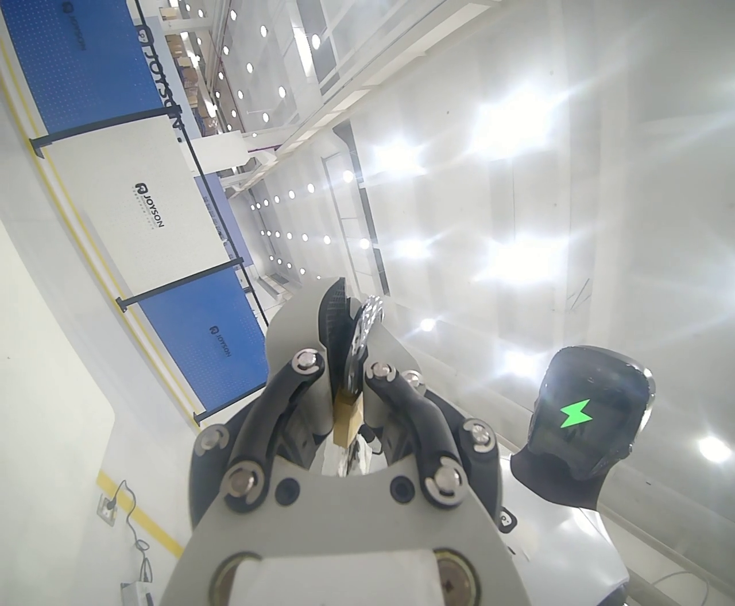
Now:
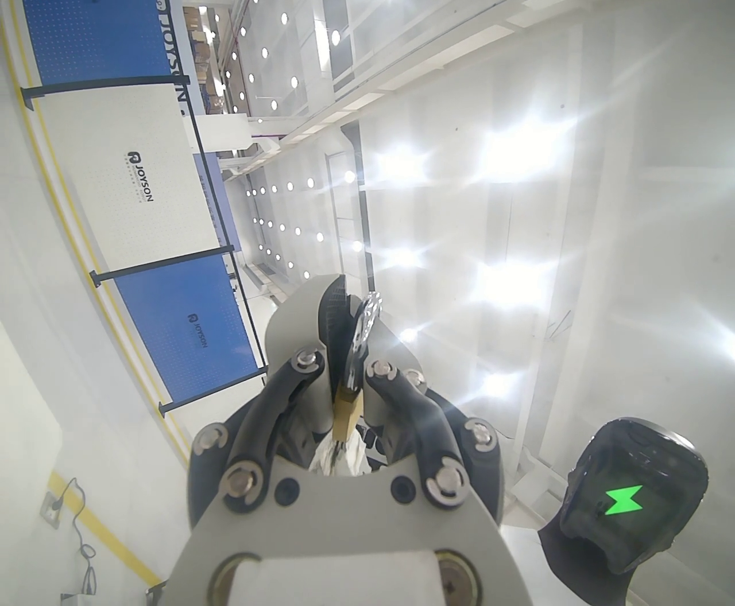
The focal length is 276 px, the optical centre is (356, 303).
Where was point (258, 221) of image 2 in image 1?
[266, 233]
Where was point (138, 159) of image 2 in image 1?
[145, 190]
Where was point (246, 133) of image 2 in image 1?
[243, 150]
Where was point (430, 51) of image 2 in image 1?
[409, 40]
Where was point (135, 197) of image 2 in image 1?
[147, 225]
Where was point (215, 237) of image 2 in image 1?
[225, 253]
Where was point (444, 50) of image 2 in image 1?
[422, 36]
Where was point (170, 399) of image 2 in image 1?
[203, 409]
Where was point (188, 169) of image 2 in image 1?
[192, 192]
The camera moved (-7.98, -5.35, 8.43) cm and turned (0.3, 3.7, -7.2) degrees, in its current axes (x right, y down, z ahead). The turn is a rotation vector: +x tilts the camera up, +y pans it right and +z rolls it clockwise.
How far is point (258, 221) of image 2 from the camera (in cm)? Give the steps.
Match in image 1: (266, 233)
Lens distortion: small
With the camera's turn undone = (266, 233) rotated by (-0.3, -3.7, 7.2) degrees = (256, 221)
Shift in x = 256 - 258 = -2 px, too small to triangulate
Depth ~ 963.2 cm
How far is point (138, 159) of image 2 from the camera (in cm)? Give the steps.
Match in image 1: (145, 190)
Lens distortion: too large to triangulate
Depth ~ 213.7 cm
